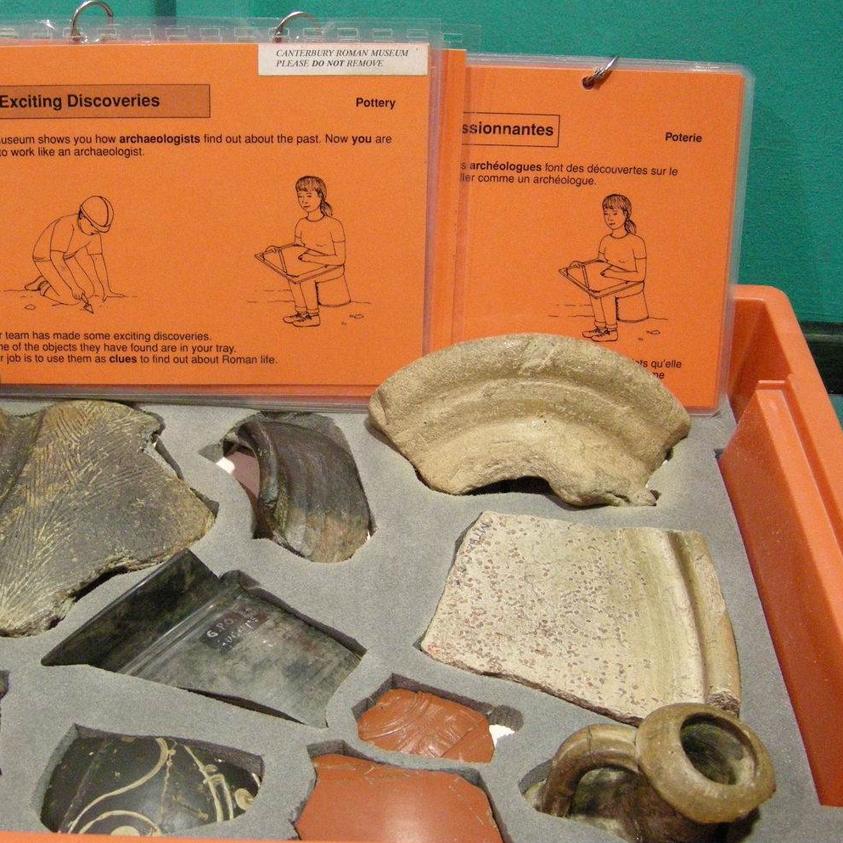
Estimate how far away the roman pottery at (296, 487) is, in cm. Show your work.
Opposite edges: (272, 412), (330, 562)
Real size ≈ 6.9 cm
Size in pixels = √((330 − 272)² + (562 − 412)²) = 161 px
Focal length ≈ 1410 px
Depth = focal length × real size / size in pixels = 1410 × 6.9 / 161 = 60.4 cm
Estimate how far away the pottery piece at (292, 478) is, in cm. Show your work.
Opposite edges: (272, 412), (330, 561)
Real size ≈ 6.8 cm
Size in pixels = √((330 − 272)² + (561 − 412)²) = 160 px
Depth = focal length × real size / size in pixels = 1410 × 6.8 / 160 = 59.9 cm
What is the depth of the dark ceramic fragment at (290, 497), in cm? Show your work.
Opposite edges: (272, 412), (330, 562)
Real size ≈ 6.9 cm
Size in pixels = √((330 − 272)² + (562 − 412)²) = 161 px
Depth = focal length × real size / size in pixels = 1410 × 6.9 / 161 = 60.4 cm
